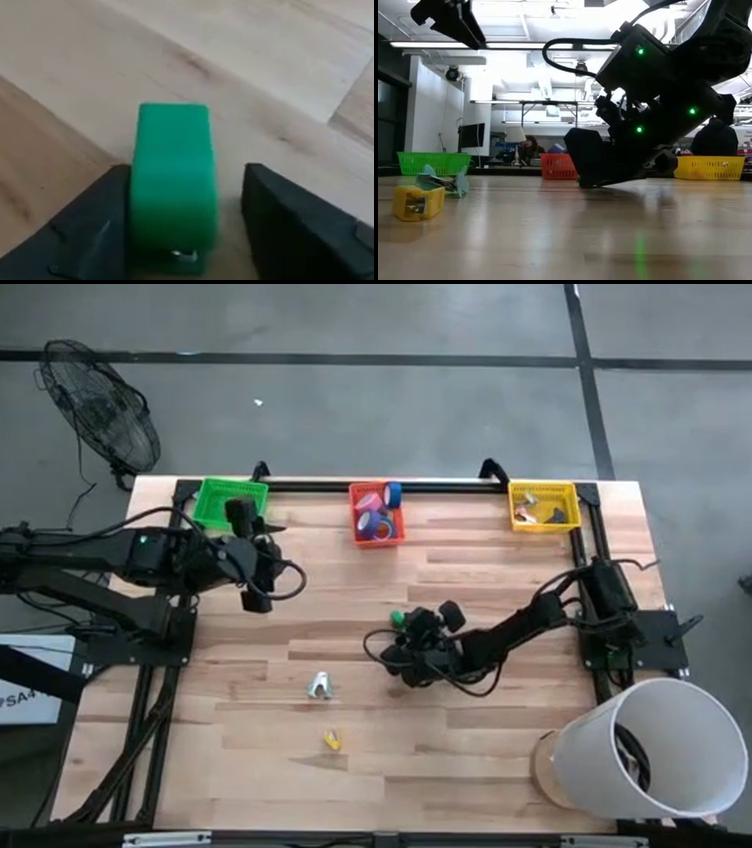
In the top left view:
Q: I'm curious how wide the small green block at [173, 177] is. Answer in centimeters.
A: I'd estimate 1.7 cm.
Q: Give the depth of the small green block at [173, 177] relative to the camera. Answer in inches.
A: Estimated at 3.4 in.
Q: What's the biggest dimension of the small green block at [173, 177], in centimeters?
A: I make the small green block at [173, 177] about 3.7 cm.
